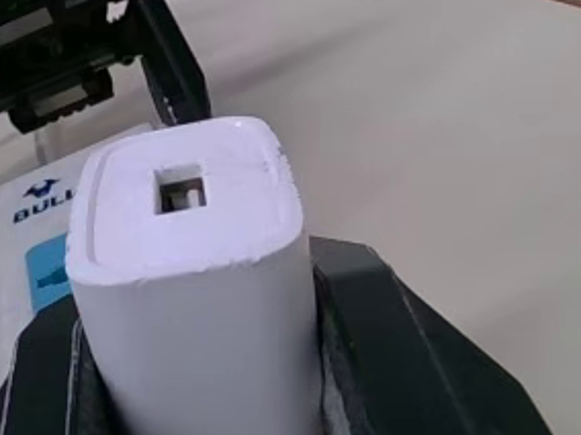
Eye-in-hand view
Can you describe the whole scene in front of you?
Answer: Your dark gripper fingers are on either side of a white object with rounded corners and a small square opening in its top. Behind it on the left is a white item with a blue patch and dark lettering that starts with "BULL", and a black object is in the upper left corner. The rest of the view is mostly a plain, pale surface.
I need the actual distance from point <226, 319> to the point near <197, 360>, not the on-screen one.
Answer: around 5 millimetres
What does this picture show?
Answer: A white, rounded block-like object with a small square hole in its top is between your dark gripper fingers, above a pale surface.
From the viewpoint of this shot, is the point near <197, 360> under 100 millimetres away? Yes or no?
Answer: yes
